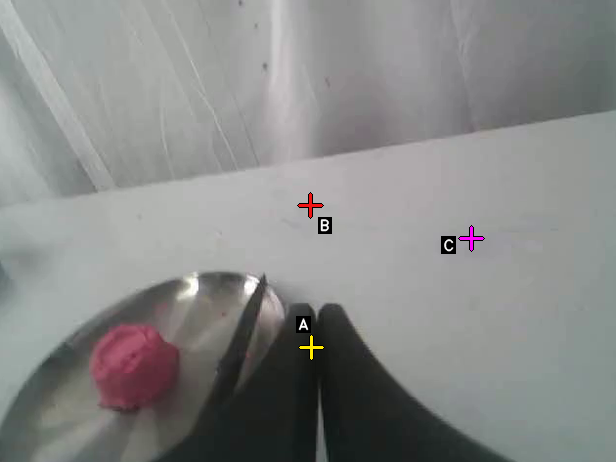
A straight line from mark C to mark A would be 0.439 m long.
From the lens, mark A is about 0.093 m away.
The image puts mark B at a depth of 0.680 m.
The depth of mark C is 0.499 m.
